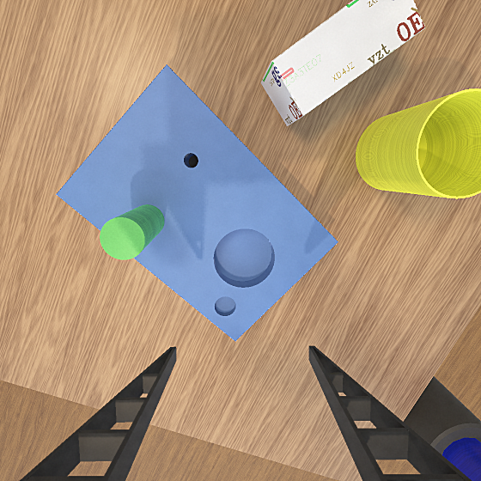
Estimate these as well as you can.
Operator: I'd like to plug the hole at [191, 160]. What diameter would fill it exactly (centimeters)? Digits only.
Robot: 1
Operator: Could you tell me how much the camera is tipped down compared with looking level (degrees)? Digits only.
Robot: 76
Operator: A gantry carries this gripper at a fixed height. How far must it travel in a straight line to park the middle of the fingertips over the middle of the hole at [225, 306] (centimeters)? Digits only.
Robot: 2
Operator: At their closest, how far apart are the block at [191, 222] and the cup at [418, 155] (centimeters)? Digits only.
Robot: 6
